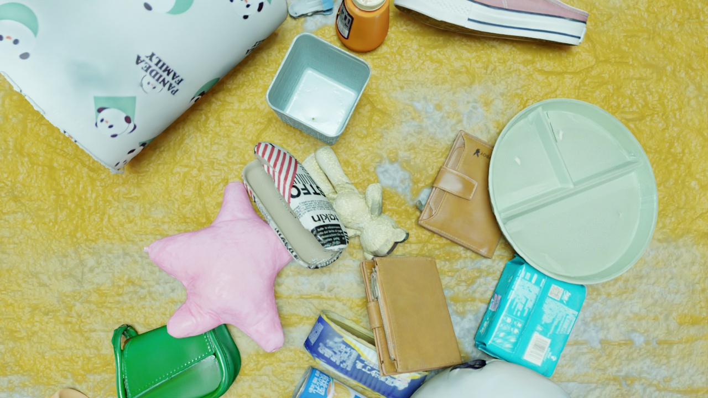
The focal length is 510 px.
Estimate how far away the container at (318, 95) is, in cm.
58.4
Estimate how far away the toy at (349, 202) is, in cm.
61.3
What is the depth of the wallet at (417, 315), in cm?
58.4
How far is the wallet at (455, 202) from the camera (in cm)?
63.4
